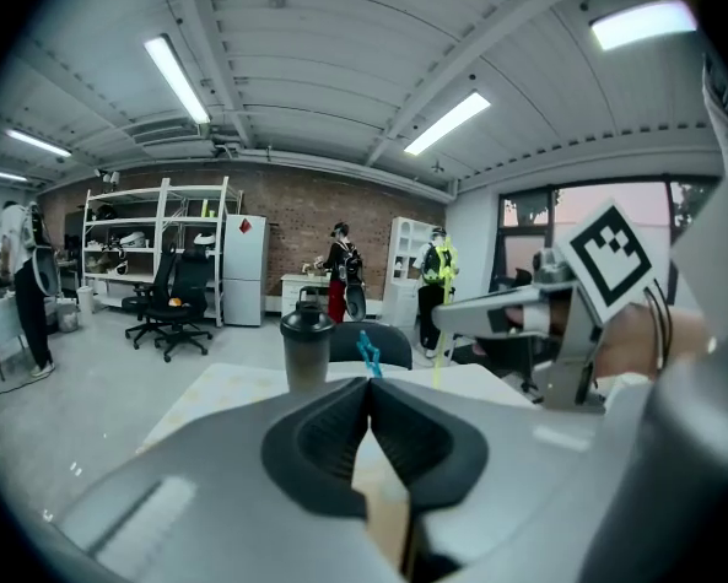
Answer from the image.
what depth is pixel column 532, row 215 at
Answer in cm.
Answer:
Roughly 216 cm.
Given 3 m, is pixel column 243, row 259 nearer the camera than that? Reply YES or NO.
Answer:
YES
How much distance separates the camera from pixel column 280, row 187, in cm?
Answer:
Pixel column 280, row 187 sits about 260 cm away.
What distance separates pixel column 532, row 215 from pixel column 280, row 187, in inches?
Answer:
approx 158 in
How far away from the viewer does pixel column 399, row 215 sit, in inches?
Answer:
It's 130 in away.
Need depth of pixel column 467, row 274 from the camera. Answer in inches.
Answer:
The depth is 124 in.
